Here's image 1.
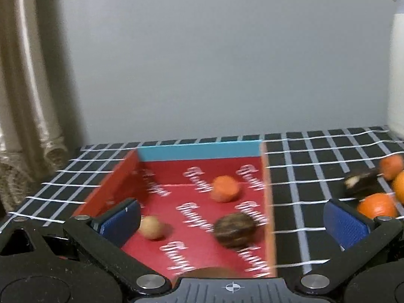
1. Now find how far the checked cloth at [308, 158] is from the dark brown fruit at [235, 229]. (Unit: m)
0.205 metres
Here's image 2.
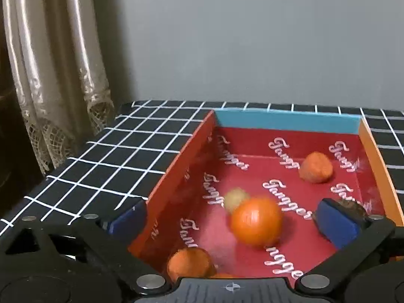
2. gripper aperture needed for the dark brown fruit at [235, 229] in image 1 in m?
0.040 metres
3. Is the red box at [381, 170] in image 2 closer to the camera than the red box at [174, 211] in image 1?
Yes
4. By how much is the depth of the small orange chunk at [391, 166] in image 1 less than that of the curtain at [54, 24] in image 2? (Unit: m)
0.149 metres
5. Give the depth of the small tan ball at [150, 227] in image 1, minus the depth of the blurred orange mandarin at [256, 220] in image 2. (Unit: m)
0.061 metres
